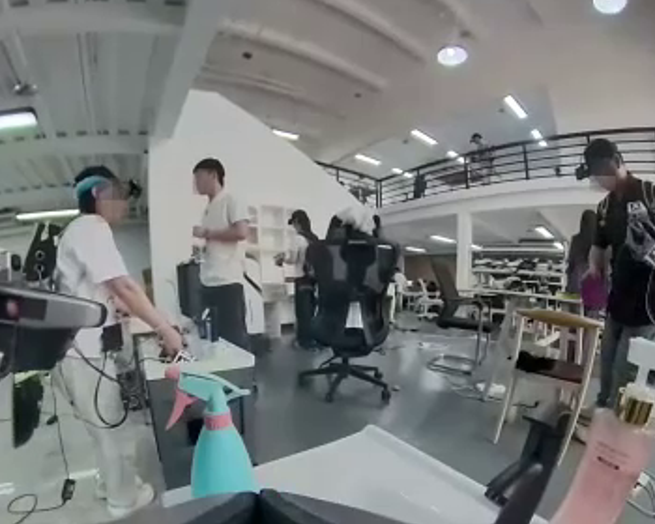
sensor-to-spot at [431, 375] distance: 243cm
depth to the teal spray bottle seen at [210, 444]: 25cm
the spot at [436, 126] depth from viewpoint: 803cm
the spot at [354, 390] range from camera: 201cm
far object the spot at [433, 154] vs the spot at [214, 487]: the spot at [433, 154]
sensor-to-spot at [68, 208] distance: 402cm
